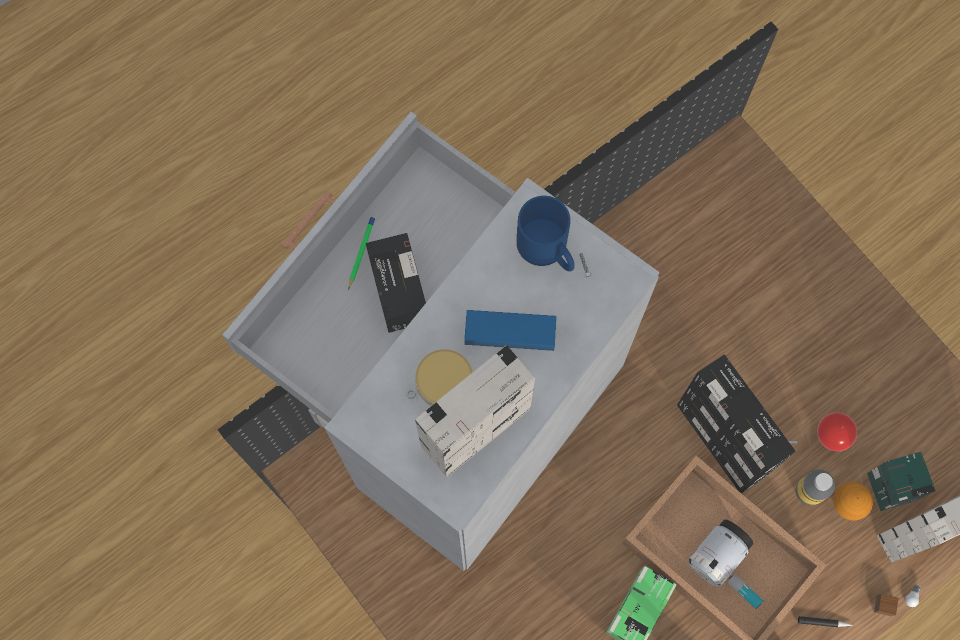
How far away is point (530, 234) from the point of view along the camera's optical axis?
7.219ft

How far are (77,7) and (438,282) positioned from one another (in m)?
2.151

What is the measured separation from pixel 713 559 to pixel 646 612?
0.153 m

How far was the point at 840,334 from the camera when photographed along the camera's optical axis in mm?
2760

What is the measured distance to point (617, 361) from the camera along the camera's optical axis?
2553mm

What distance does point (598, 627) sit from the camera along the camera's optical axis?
102.91 inches

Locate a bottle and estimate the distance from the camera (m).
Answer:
[815, 487], 2.584 m

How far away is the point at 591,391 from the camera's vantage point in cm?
248.1

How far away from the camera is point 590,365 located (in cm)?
215.0

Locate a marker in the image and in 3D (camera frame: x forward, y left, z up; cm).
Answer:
(821,622), at (260.3, -61.8, -54.7)

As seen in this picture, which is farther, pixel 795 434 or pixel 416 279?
pixel 795 434

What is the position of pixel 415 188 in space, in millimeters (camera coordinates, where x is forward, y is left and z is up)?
(2342, 105, 214)

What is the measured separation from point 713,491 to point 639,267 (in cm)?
65.8

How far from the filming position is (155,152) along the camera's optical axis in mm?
3879

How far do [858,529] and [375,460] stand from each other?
1.031m

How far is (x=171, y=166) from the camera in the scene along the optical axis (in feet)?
12.692

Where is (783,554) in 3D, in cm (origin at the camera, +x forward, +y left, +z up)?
(264.6, -55.8, -43.1)

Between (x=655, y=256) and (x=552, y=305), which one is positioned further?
(x=655, y=256)

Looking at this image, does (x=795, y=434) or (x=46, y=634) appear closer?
(x=795, y=434)
